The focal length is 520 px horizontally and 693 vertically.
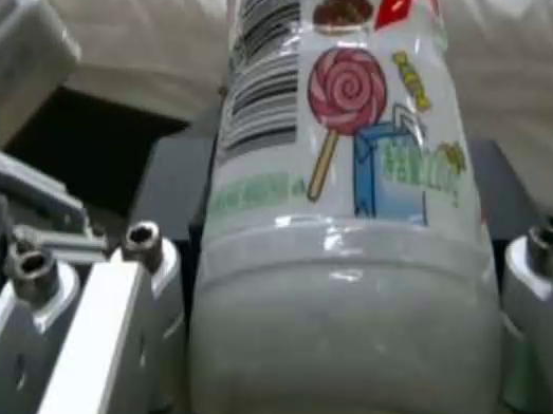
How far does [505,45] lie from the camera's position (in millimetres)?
487

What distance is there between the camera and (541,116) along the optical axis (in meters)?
0.503

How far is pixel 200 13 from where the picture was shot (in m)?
0.558

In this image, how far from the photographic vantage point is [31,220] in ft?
0.688

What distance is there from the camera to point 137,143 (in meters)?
0.669

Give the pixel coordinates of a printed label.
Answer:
(343, 86)

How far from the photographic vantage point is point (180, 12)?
1.857 ft

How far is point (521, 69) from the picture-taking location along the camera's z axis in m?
0.490

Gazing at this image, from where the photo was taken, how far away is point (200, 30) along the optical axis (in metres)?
0.562
